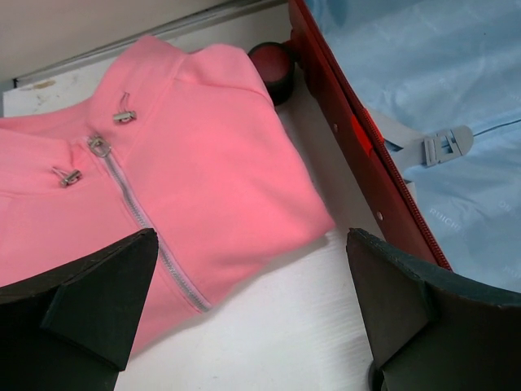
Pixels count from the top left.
To line the gripper up with the luggage at pixel (338, 97), it needs to move 69 mm to the right.
Along the tool axis, the pink zip jacket at pixel (203, 162) sits beyond the tool tip by 137 mm.
Only counting the approach direction, the luggage at pixel (338, 97) is forward of the fingertip plane by 150 mm.
The lateral shift required before the jaws line up with the pink zip jacket at pixel (203, 162) is 49 mm to the left.
